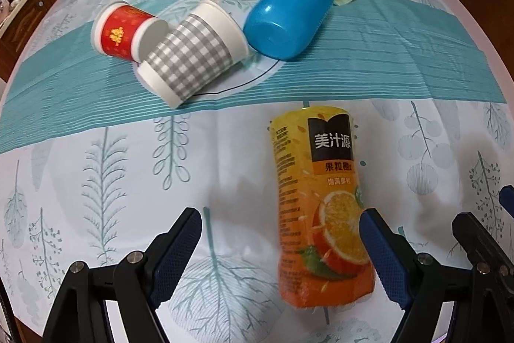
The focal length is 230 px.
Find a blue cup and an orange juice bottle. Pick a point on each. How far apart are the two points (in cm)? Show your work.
Blue cup: at (284, 22), depth ≈ 18.0 cm
Orange juice bottle: at (325, 268), depth ≈ 10.8 cm
Offset across the image ≈ 17.8 cm
Depth offset = 18.0 - 10.8 = 7.2 cm
Distance = √(offset across the image² + depth offset²) = √(17.8² + 7.2²) = 19.2 cm
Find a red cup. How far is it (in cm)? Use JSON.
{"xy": [126, 32], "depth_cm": 16.8}
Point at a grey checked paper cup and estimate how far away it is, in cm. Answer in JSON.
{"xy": [208, 42], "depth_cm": 16.0}
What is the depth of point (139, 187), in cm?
17.3
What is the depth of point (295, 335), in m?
0.142
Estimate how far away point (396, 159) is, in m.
0.198
